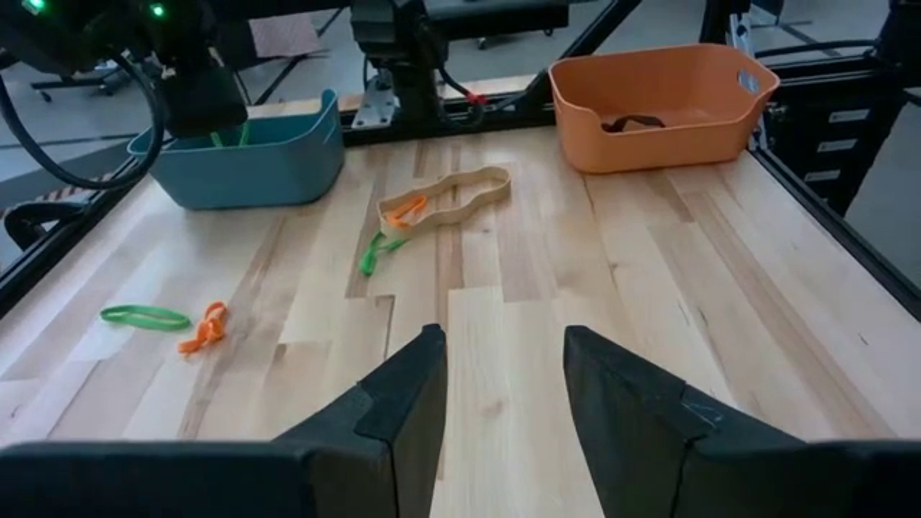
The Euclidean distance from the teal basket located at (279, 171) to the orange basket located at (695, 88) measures 0.47 m.
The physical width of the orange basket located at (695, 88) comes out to 0.19 m.
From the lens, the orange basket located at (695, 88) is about 0.54 m away.
